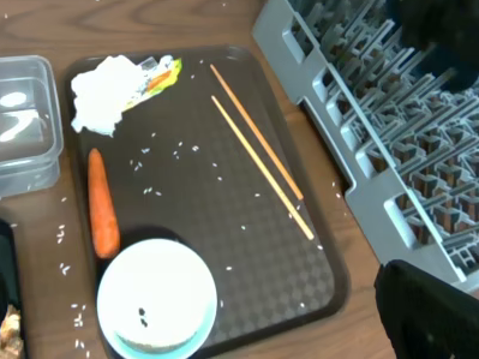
Tool tip up/down in camera frame to the white bowl at pixel (x=157, y=293): Down
fingertips to the carrot at pixel (x=103, y=225) along approach axis: 10.9 in
the carrot at pixel (x=103, y=225) sideways distance from gripper: 3.9 in left
the white bowl at pixel (x=157, y=293) camera range: 16.7 in
